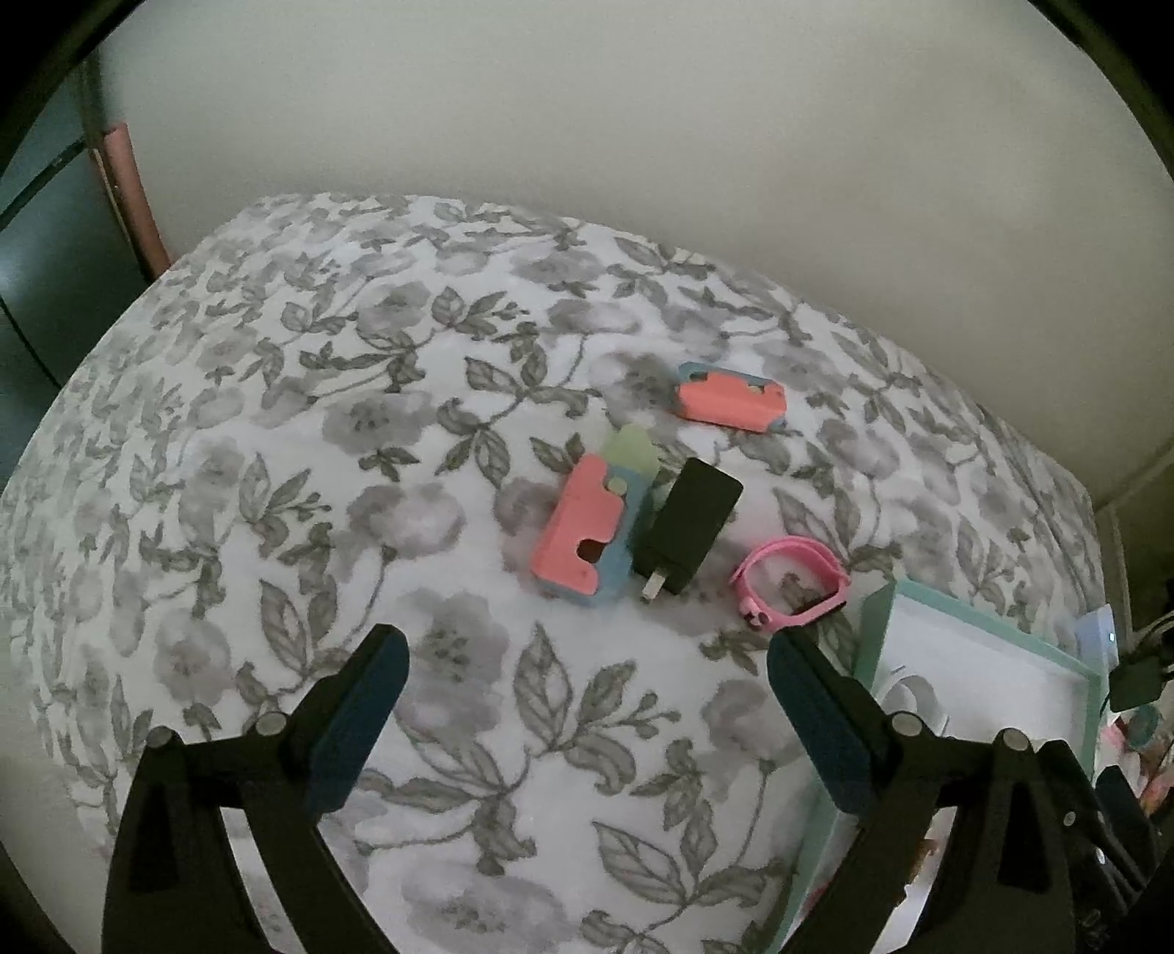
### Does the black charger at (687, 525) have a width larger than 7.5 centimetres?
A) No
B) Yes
A) No

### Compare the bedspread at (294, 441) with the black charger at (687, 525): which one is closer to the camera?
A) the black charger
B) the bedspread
A) the black charger

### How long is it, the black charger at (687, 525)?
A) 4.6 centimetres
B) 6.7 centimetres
B) 6.7 centimetres

